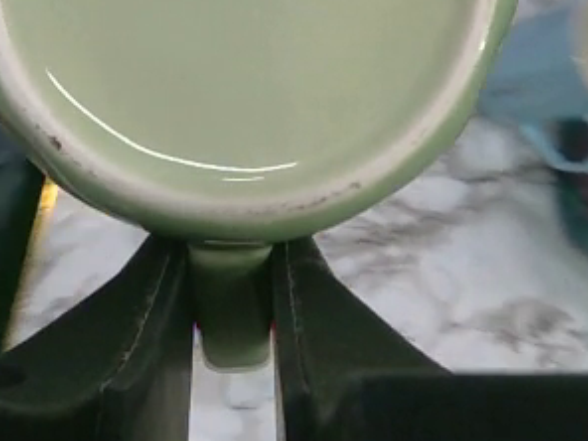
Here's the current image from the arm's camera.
* **the point at 501,197 camera depth (mm):** 597
* **camera-to-point at 559,300 distance (mm):** 625
* **the point at 132,32 range from camera (mm):** 98
* **the point at 501,197 / the point at 493,187 distance (mm):** 11
* **measured depth of the point at 493,187 (mm):** 592
* **the point at 360,279 depth estimate (mm):** 521
* **estimated depth of the point at 388,50 (mm):** 101
* **the point at 185,146 observed depth (mm):** 101
